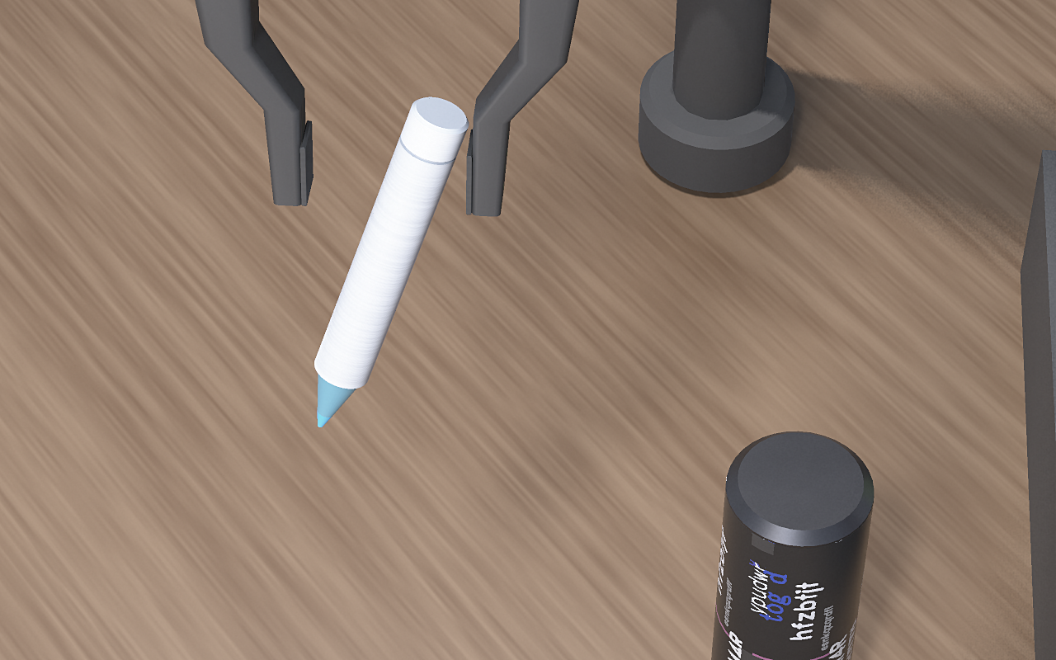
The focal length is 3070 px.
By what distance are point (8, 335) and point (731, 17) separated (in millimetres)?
339

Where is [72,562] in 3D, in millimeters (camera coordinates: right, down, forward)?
(-184, 94, 1239)

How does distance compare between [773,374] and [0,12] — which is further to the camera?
[0,12]

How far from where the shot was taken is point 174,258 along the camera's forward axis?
4.435ft

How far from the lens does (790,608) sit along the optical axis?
1.11 metres

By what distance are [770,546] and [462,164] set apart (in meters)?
0.36

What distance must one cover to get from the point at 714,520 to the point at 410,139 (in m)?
0.46

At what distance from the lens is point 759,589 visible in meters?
1.11

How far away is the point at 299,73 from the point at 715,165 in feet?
0.68

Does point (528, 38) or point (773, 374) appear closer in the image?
point (528, 38)

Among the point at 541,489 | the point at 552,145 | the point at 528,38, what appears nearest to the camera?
the point at 528,38

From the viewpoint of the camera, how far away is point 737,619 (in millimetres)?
1129

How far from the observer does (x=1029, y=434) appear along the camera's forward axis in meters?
1.28

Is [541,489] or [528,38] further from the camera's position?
[541,489]

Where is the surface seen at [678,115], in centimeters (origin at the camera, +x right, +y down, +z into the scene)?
(6.7, -9.5, 136.3)

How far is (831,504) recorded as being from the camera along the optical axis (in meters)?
1.09

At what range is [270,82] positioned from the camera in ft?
2.69

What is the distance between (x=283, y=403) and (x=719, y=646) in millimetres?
241

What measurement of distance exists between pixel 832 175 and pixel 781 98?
0.147 feet

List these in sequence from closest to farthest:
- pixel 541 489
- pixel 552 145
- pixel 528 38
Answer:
1. pixel 528 38
2. pixel 541 489
3. pixel 552 145

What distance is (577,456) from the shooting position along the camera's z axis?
127.7cm

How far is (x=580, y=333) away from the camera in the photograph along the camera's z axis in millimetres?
1323

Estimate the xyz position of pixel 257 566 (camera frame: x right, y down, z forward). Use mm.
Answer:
(-109, 95, 1238)
